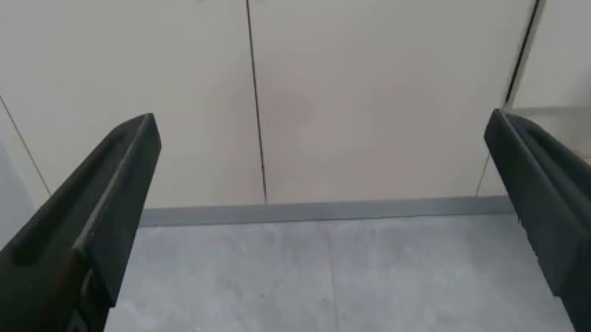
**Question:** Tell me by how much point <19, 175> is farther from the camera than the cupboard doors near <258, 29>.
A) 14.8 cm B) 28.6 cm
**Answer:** A

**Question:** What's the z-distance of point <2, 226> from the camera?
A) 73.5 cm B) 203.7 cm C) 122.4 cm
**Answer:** A

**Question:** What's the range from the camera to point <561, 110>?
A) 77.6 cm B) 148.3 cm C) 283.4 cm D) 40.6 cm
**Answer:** A

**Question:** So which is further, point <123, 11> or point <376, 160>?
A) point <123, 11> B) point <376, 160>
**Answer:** B

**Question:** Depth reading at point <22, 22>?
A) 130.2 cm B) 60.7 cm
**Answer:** B

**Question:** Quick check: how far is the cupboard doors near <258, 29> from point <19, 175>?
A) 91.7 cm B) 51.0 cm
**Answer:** B

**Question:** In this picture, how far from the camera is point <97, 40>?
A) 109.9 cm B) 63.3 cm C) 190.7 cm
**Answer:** B

